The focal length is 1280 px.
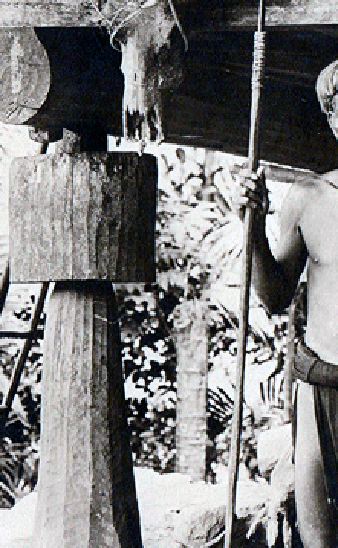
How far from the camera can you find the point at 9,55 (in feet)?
13.9

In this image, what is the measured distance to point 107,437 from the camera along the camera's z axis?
446 centimetres

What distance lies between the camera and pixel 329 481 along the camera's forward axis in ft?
12.3

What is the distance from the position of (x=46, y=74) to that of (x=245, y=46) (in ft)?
2.41

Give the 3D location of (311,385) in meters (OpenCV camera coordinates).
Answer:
(0.42, 0.33, 3.76)

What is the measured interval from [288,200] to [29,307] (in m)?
4.71

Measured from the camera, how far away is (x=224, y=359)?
8.65m

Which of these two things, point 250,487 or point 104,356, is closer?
point 104,356

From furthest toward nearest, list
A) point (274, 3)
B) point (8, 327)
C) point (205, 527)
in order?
point (8, 327), point (205, 527), point (274, 3)

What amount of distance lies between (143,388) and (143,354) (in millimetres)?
228

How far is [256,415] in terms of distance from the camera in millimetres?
8756

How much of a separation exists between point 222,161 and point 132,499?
4.52m

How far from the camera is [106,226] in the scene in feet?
14.0

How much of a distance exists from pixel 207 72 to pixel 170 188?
3.44 meters

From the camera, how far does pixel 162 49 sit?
4045 millimetres

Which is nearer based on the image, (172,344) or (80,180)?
(80,180)

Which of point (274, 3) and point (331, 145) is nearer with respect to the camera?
point (274, 3)

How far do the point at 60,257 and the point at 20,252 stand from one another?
0.15 meters

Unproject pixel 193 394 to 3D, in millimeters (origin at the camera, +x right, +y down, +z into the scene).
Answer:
(163, 801, 8520)

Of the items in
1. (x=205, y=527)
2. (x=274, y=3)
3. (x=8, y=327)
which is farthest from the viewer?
(x=8, y=327)

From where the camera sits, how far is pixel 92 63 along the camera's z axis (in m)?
4.46

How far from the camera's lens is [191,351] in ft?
28.1

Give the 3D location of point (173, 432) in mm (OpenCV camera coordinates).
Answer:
(31, 1058, 8551)
